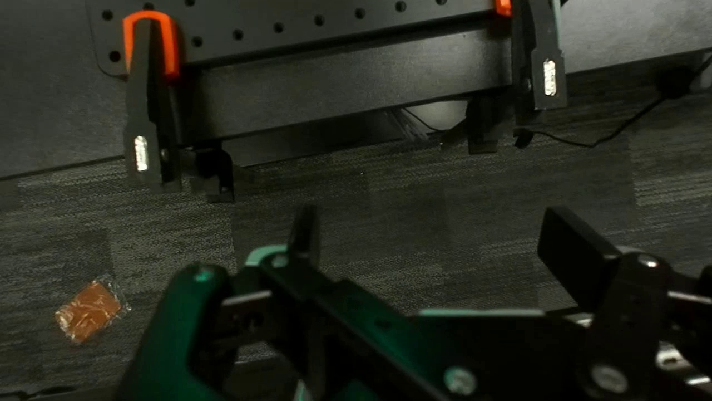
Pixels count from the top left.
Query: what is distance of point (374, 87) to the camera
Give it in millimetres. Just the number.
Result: 262
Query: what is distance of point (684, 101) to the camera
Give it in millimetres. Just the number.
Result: 1070
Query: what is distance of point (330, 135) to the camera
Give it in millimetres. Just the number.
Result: 979
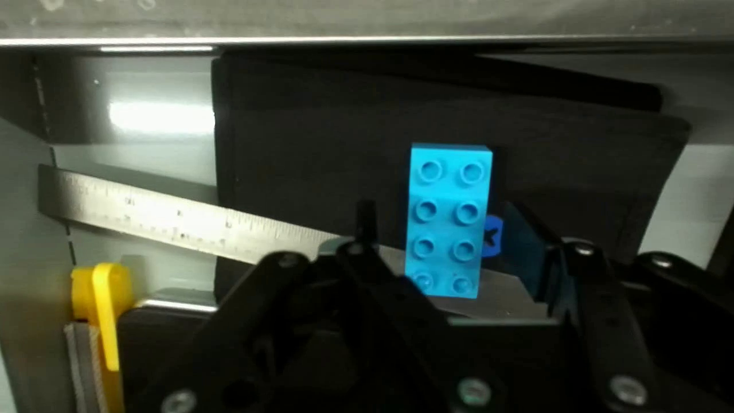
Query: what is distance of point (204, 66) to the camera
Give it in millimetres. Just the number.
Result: 210
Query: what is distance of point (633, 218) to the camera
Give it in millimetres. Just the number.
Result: 191
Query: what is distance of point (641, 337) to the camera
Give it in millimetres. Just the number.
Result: 82
